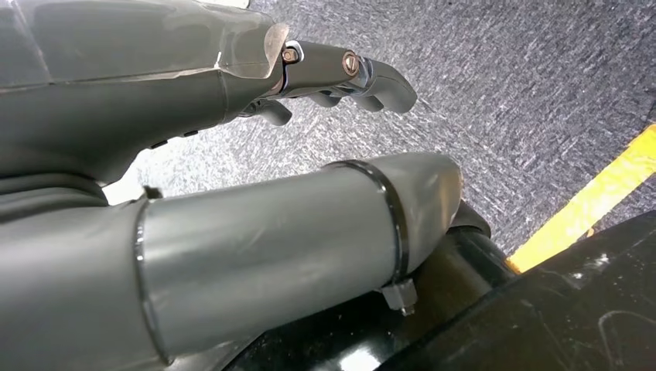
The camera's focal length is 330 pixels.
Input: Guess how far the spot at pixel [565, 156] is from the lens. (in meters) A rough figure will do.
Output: Approximately 0.53 meters.
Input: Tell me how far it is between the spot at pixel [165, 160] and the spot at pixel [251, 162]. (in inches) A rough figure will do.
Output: Approximately 21 inches.
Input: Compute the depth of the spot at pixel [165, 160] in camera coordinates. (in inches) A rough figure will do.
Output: Approximately 52 inches.
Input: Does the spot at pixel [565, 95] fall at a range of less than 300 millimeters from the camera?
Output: No.
